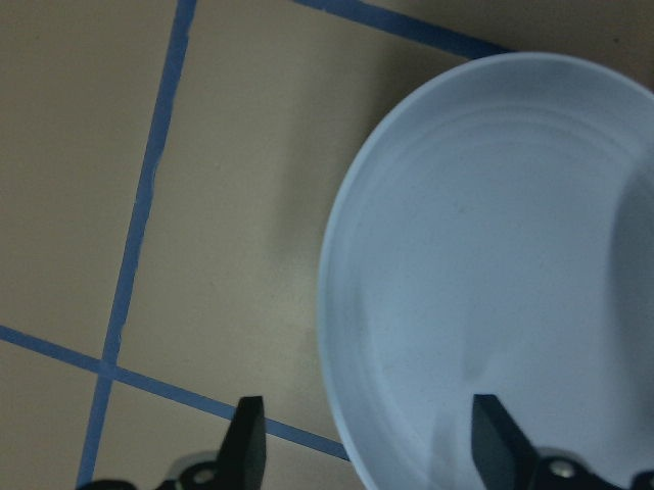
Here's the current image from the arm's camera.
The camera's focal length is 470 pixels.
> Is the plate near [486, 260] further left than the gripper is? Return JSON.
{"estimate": false}
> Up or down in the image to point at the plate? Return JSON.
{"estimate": "up"}
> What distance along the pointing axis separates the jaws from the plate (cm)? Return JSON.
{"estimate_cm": 5.7}
